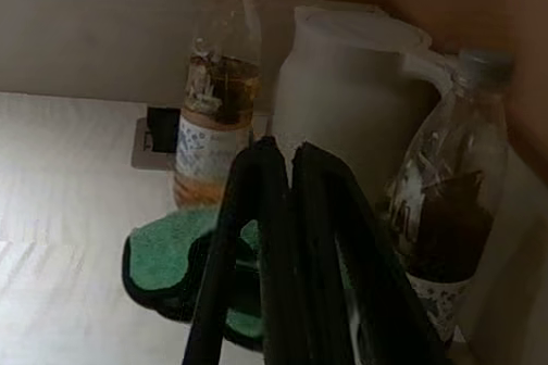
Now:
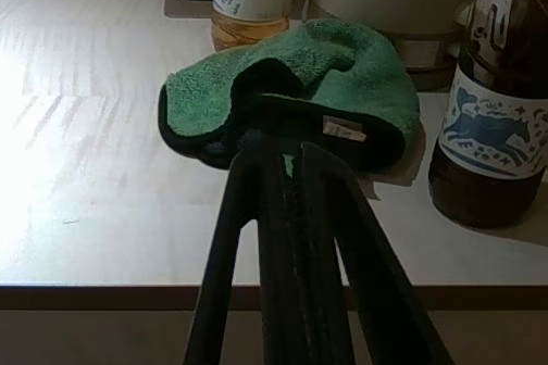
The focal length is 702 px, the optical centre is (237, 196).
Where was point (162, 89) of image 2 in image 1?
[126, 241]
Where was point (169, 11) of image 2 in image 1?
[135, 162]
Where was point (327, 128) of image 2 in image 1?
hidden
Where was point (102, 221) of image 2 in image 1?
out of view
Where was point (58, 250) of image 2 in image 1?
out of view
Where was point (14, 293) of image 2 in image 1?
out of view
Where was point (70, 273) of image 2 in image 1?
out of view
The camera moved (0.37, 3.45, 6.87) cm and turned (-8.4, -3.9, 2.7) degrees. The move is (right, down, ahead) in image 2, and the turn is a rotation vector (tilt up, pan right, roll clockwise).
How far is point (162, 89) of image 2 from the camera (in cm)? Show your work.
In image 1: (126, 241)
Lens distortion: small
Corrected for the turn = (126, 241) rotated by (8.4, 3.9, -2.7) degrees = (174, 142)
Parallax in y = 142 − 89 = 53 px
Pixels from centre = 142 − 196 = -54 px
Depth = (focal length × move down − pixels from centre × move ahead) ÷ parallax = (702 × 3.45 − (-54) × 6.87) ÷ 53 = (2421.9 − (-370.98)) ÷ 53 = 2792.88 ÷ 53 = 52.7 cm
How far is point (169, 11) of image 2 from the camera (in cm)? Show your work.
In image 1: (135, 162)
Lens distortion: small
Corrected for the turn = (135, 162) rotated by (8.4, 3.9, -2.7) degrees = (178, 62)
Parallax in y = 62 − 11 = 51 px
Pixels from centre = 62 − 196 = -134 px
Depth = (focal length × move down − pixels from centre × move ahead) ÷ parallax = (702 × 3.45 − (-134) × 6.87) ÷ 51 = (2421.9 − (-920.58)) ÷ 51 = 3342.48 ÷ 51 = 65.5 cm
